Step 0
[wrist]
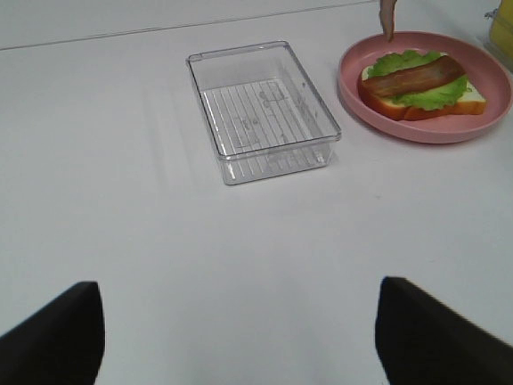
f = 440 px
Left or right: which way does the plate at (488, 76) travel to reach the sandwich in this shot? Left
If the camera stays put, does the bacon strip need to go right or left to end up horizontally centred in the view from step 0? Left
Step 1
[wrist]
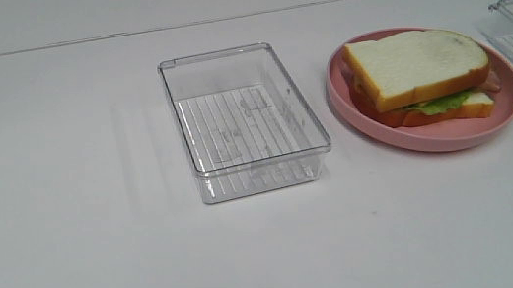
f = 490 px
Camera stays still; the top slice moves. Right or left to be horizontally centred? Left
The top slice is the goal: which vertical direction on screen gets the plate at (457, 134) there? Up
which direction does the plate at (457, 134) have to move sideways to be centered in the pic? Left
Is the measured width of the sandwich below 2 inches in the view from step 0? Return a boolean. False
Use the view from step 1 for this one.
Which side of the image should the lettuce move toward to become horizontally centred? Left
